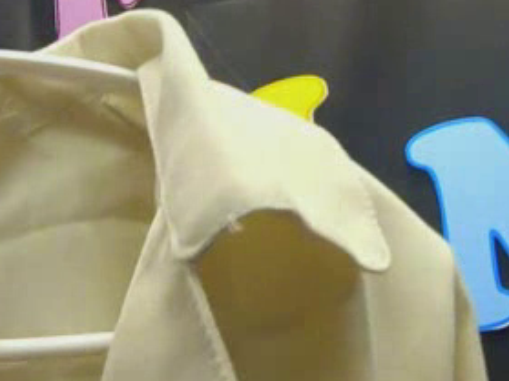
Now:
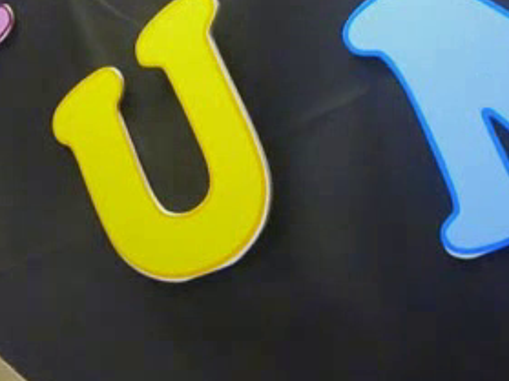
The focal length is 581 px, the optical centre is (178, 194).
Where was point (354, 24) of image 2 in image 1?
[417, 141]
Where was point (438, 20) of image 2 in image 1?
[480, 157]
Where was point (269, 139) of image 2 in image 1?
hidden
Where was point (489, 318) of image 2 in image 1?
out of view
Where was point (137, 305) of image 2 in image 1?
hidden
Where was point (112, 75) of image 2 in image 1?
hidden
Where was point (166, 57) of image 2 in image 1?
hidden
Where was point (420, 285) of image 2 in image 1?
hidden
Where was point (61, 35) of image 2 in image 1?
hidden
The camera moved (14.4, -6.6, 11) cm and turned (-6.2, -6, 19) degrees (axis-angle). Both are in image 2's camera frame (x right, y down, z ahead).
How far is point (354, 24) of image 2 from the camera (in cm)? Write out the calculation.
In image 1: (417, 141)
Lens distortion: too large to triangulate
Estimated depth ≈ 50.8 cm
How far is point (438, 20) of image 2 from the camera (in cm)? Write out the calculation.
In image 1: (480, 157)
Lens distortion: too large to triangulate
Estimated depth ≈ 46.1 cm
